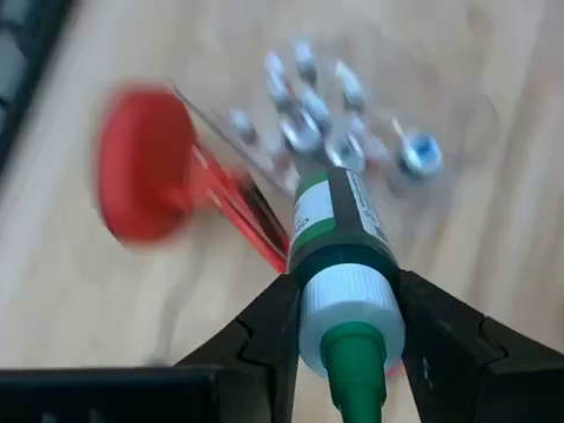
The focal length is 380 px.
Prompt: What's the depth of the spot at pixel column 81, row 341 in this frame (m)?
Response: 0.42 metres

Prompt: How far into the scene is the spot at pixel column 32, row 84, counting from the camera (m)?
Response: 0.47 metres

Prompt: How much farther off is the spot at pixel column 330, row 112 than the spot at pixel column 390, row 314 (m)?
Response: 0.33 metres

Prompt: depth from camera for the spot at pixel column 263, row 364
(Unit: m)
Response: 0.06 metres

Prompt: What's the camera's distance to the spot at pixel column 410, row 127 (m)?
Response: 0.40 metres

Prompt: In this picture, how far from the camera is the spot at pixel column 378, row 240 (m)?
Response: 0.11 metres

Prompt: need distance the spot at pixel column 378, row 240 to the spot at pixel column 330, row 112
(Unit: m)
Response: 0.33 metres

